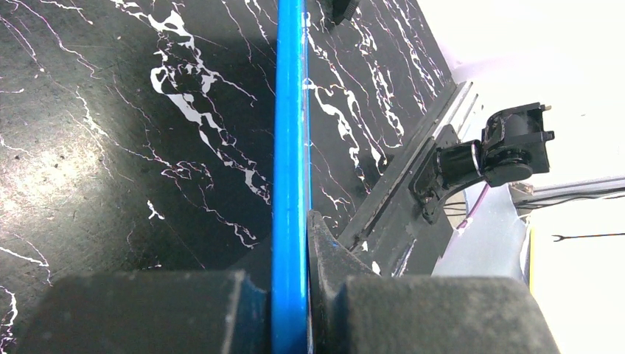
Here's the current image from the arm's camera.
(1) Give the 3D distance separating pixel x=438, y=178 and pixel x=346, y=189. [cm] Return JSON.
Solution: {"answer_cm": 19.7}
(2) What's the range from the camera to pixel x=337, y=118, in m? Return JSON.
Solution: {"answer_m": 0.363}
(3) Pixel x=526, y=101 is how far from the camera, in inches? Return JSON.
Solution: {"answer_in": 25.1}
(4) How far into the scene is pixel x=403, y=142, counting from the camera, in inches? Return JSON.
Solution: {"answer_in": 17.7}
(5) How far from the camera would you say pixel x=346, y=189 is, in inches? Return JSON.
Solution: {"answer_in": 13.7}
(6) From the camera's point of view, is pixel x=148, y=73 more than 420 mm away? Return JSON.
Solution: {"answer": false}
